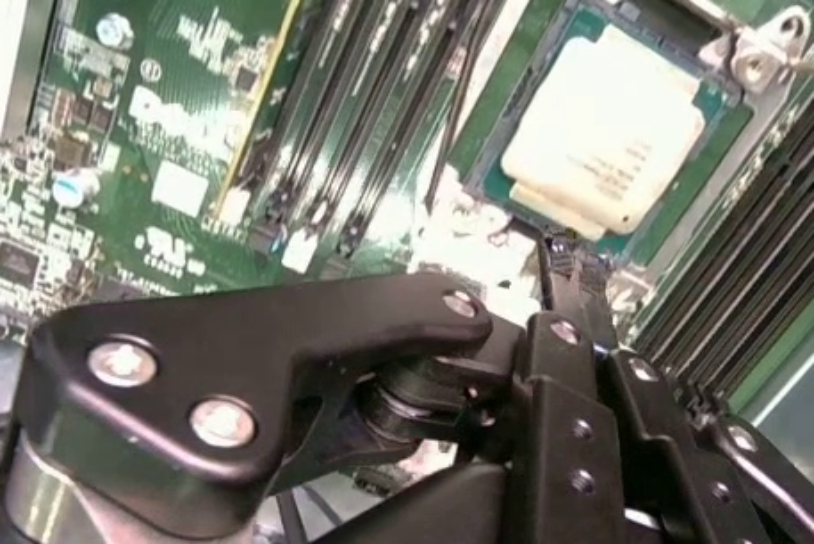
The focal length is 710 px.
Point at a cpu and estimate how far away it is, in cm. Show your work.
Position in the image: (617, 140)
Endpoints: (553, 219), (655, 53)
Span in pixels = √((655 − 553)² + (219 − 53)²) = 195 px
Actual span ≈ 4.9 cm
Depth = focal length × actual span / span in pixels = 710 × 4.9 / 195 = 17.8 cm
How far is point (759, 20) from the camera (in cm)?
17.5
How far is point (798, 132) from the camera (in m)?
0.186
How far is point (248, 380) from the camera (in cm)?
7.8
